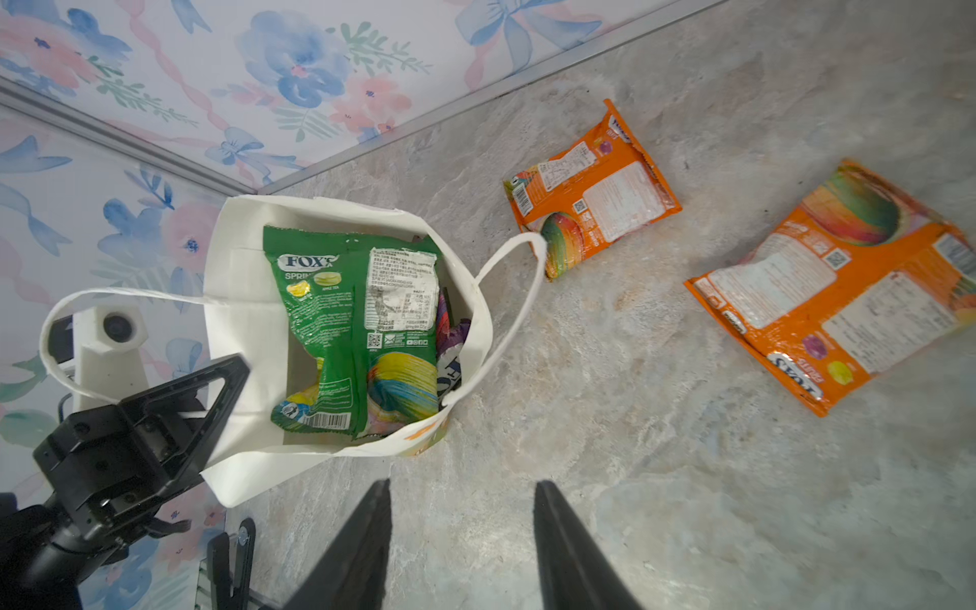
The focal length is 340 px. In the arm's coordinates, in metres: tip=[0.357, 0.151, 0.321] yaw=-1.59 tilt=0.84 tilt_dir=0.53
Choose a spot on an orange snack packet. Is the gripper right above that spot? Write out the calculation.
Orange snack packet: at (845, 285)
Spot straight below the gripper: (606, 417)
Offset right in the image ≈ 0.180 m
Offset up in the image ≈ 0.097 m
Image right, in the arm's axes = (cos(yaw), sin(yaw)) = (cos(-1.59), sin(-1.59)) = (-0.019, -1.000)
Image up, in the arm's axes = (-sin(yaw), cos(yaw)) = (1.000, -0.019)
Move = offset right × image right + offset up × image up = 0.180 × (-0.019, -1.000) + 0.097 × (1.000, -0.019) = (0.094, -0.182) m
New position = tip + move = (0.357, 0.151) + (0.094, -0.182) = (0.451, -0.031) m
Distance to move = √(0.094² + (-0.182)²) = 0.205 m
Lined up (within 0.02 m)? 0.205 ≥ 0.02, so no
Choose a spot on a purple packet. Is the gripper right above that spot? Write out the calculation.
Purple packet: at (455, 338)
Spot straight below the gripper: (606, 417)
Offset right in the image ≈ -0.087 m
Offset up in the image ≈ 0.065 m
Image right, in the arm's axes = (cos(yaw), sin(yaw)) = (cos(-1.59), sin(-1.59)) = (-0.019, -1.000)
Image up, in the arm's axes = (-sin(yaw), cos(yaw)) = (1.000, -0.019)
Move = offset right × image right + offset up × image up = -0.087 × (-0.019, -1.000) + 0.065 × (1.000, -0.019) = (0.067, 0.086) m
New position = tip + move = (0.357, 0.151) + (0.067, 0.086) = (0.424, 0.237) m
Distance to move = √(0.067² + 0.086²) = 0.109 m
Lined up (within 0.02 m)? 0.109 ≥ 0.02, so no
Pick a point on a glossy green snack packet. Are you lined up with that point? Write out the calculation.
Glossy green snack packet: at (343, 327)
Spot straight below the gripper: (606, 417)
Offset right in the image ≈ -0.136 m
Offset up in the image ≈ 0.068 m
Image right, in the arm's axes = (cos(yaw), sin(yaw)) = (cos(-1.59), sin(-1.59)) = (-0.019, -1.000)
Image up, in the arm's axes = (-sin(yaw), cos(yaw)) = (1.000, -0.019)
Move = offset right × image right + offset up × image up = -0.136 × (-0.019, -1.000) + 0.068 × (1.000, -0.019) = (0.071, 0.135) m
New position = tip + move = (0.357, 0.151) + (0.071, 0.135) = (0.428, 0.286) m
Distance to move = √(0.071² + 0.135²) = 0.153 m
Lined up (within 0.02 m)? 0.153 ≥ 0.02, so no
